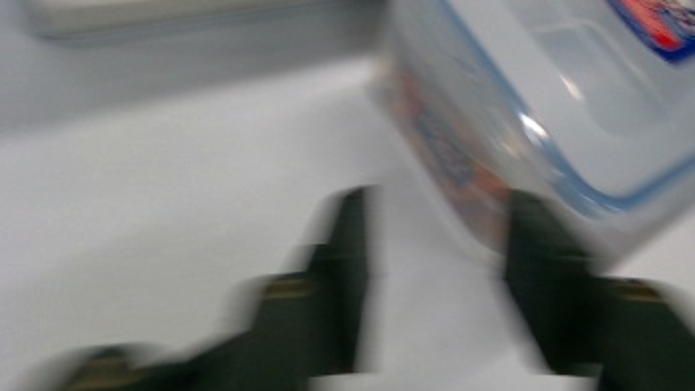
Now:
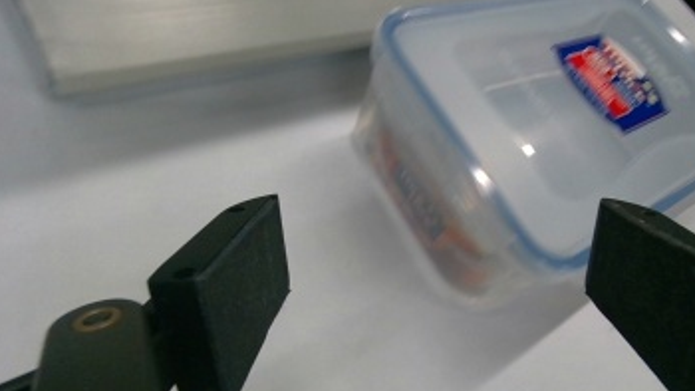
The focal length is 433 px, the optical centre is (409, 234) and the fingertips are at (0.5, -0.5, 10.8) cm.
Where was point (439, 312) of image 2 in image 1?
[465, 269]
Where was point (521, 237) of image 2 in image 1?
[571, 176]
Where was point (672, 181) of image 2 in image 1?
out of view
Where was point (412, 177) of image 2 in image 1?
[437, 122]
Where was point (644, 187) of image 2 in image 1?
[694, 126]
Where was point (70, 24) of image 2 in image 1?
out of view
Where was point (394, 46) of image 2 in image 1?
out of view
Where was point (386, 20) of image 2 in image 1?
out of view
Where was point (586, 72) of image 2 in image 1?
[632, 4]
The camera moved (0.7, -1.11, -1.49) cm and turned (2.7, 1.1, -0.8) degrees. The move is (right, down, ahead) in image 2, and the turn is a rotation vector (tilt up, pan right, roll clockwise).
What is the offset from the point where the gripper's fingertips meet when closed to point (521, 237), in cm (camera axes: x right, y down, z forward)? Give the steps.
Match in image 1: (571, 176)
Lens distortion: small
With the camera's turn undone = (571, 176) rotated by (-2.7, -1.1, 0.8) degrees = (561, 199)
Disparity in x = 561 - 521 = 40 px
Pixels from centre = 561 - 409 = 152 px
Depth = (focal length * move right - pixels from centre * move ahead) / disparity = (433 * 0.7 - 152 * (-1.49)) / 40 = (303.1 - (-226.48)) / 40 = 529.58 / 40 = 13.2 cm
Right of the camera = (x - centre x) * depth / focal length = (521 - 409) * 13.2 / 433 = 3.4 cm
Down from the camera = (y - centre y) * depth / focal length = (237 - 234) * 13.2 / 433 = 0.1 cm
Offset = (right, down, depth) - fingertips = (3.4, 0.1, 13.2) - (0.5, -0.5, 10.8) = (2.9, 0.6, 2.4) cm
Between the fingers? no
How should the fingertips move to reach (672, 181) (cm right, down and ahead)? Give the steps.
Match in image 1: out of view, so can't triangulate
Depth: about 18.1 cm
Right of the camera = (x - centre x) * depth / focal length = (672 - 409) * 18.1 / 433 = 11.0 cm
Down from the camera = (y - centre y) * depth / focal length = (181 - 234) * 18.1 / 433 = -2.2 cm
Offset = (right, down, depth) - fingertips = (11.0, -2.2, 18.1) - (0.5, -0.5, 10.8) = (10.5, -1.7, 7.3) cm
Between the fingers? no
